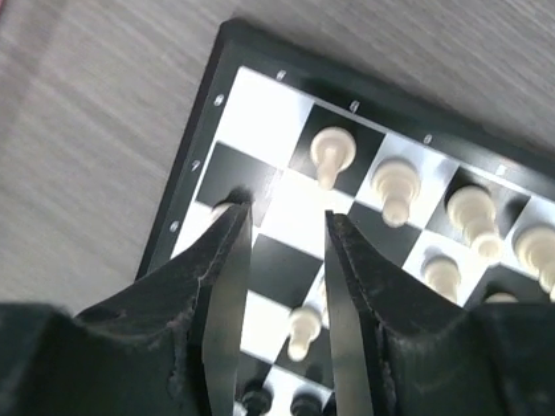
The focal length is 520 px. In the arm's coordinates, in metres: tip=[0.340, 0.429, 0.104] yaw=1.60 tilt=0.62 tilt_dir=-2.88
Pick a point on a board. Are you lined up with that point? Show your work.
Board: pixel (256, 97)
Going straight down, the gripper lands at: (312, 162)
Offset right in the picture ≈ -0.023 m
Offset up in the picture ≈ 0.025 m
Picture right, in the arm's axes = (cos(yaw), sin(yaw)) = (cos(1.60), sin(1.60)) = (-0.029, 1.000)
Picture up, in the arm's axes = (-sin(yaw), cos(yaw)) = (-1.000, -0.029)
Move = offset right · picture right + offset up · picture up = -0.023 · (-0.029, 1.000) + 0.025 · (-1.000, -0.029) = (-0.024, -0.024) m
New position = tip + move = (0.340, 0.429) + (-0.024, -0.024) = (0.316, 0.405) m
Length of the move = √((-0.024)² + (-0.024)²) = 0.034 m
Lined up (within 0.02 m)? 0.034 ≥ 0.02, so no
